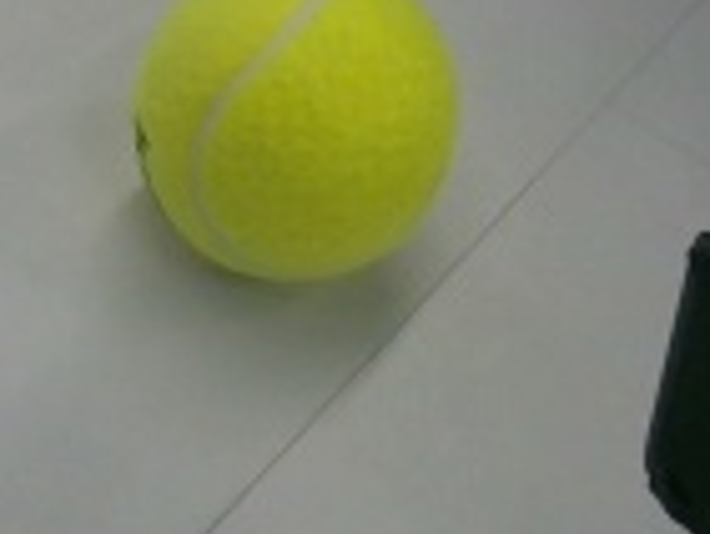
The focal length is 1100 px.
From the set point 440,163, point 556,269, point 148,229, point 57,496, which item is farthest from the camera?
point 556,269

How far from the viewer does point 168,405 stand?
0.221 meters

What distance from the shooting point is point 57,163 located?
253 mm

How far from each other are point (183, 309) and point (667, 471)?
149 millimetres

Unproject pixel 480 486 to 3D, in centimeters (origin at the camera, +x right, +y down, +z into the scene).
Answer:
(2.5, 4.6, 23.3)

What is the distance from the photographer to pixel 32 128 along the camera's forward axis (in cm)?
25.7

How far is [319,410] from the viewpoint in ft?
0.762

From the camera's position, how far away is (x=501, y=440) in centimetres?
24.2

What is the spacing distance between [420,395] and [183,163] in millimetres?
73

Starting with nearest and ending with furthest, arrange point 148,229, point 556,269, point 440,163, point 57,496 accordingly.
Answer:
point 57,496 → point 440,163 → point 148,229 → point 556,269

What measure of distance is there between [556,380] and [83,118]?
0.415 ft

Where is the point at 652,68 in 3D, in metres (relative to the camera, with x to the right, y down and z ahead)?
(0.081, -0.055, 0.339)

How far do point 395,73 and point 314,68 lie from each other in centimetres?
1.6

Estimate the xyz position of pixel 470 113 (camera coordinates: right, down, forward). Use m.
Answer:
(0.028, -0.040, 0.305)

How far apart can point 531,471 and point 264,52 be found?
0.104 m

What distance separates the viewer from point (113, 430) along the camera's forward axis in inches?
8.40

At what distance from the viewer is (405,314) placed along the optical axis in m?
0.256

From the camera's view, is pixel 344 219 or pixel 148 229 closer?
pixel 344 219

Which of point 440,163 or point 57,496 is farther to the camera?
point 440,163

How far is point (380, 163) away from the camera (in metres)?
0.212

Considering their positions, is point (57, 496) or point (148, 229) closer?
point (57, 496)

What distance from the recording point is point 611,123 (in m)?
0.319

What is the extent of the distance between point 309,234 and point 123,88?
0.087 meters
